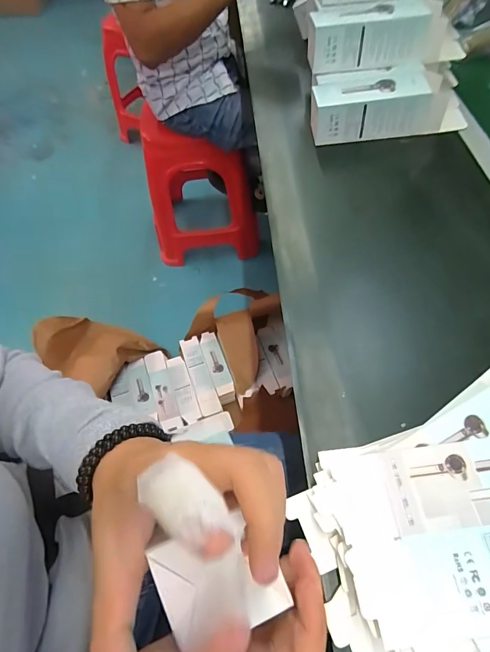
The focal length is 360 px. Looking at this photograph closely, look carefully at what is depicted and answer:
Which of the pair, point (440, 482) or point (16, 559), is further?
point (440, 482)

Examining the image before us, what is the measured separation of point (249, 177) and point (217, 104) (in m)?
0.300

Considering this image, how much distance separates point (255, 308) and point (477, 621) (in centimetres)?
94.4

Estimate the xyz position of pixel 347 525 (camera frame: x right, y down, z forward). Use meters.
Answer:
(0.074, 0.145, 0.258)

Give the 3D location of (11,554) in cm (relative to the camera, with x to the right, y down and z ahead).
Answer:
(-14.1, 13.9, 22.4)

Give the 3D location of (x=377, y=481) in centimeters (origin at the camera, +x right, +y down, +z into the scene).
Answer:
(10.0, 11.8, 26.9)

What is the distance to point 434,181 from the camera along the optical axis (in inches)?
18.84

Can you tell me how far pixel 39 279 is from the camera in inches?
78.99

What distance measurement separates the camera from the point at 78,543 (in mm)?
343

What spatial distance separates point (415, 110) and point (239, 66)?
0.704 metres

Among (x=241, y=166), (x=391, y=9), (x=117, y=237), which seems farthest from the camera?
(x=117, y=237)

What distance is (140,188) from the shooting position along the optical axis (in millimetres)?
1737

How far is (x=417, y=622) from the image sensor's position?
8.82 inches

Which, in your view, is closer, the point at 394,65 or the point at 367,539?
the point at 367,539

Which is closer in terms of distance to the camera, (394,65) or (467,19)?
(394,65)

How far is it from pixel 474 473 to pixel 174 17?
900 mm

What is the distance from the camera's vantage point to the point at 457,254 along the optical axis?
1.417 ft

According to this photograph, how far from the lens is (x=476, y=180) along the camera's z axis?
44.7 centimetres

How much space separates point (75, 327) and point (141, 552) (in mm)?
1105

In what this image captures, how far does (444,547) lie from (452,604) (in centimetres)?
3.2

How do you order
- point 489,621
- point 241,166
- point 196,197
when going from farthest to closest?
point 196,197, point 241,166, point 489,621

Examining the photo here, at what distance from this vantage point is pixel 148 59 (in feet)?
2.590

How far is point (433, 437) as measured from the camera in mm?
281
